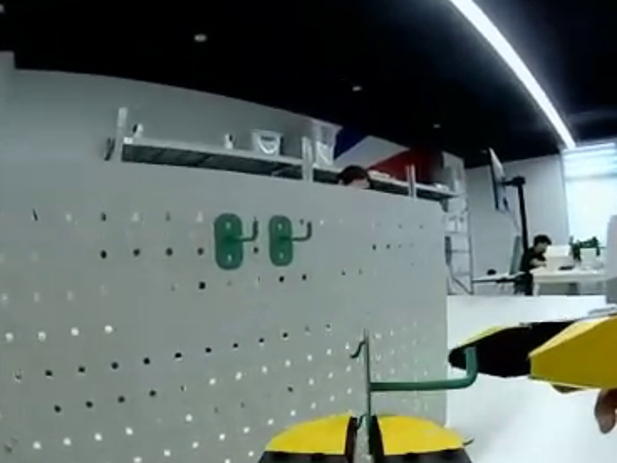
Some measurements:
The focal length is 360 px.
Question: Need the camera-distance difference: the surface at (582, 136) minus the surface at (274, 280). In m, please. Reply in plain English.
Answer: The surface at (582, 136) sits deeper in the scene than the surface at (274, 280), by 3.99 m.

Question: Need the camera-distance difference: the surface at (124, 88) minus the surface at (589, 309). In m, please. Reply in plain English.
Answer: The surface at (124, 88) sits deeper in the scene than the surface at (589, 309), by 1.35 m.

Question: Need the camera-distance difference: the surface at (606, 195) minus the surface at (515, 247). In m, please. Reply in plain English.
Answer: The surface at (606, 195) sits deeper in the scene than the surface at (515, 247), by 2.21 m.

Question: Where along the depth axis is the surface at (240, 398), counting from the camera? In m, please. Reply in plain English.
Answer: In this image, the depth of the surface at (240, 398) is roughly 0.27 m.

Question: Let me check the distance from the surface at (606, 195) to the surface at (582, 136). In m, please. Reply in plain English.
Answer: Measured in 3D, the distance from the surface at (606, 195) to the surface at (582, 136) is 1.04 m.

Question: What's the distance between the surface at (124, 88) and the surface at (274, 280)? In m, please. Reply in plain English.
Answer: Going straight from the surface at (124, 88) to the surface at (274, 280) covers 2.90 m.

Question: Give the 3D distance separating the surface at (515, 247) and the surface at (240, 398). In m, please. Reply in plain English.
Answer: The surface at (515, 247) and the surface at (240, 398) are 2.16 m apart.

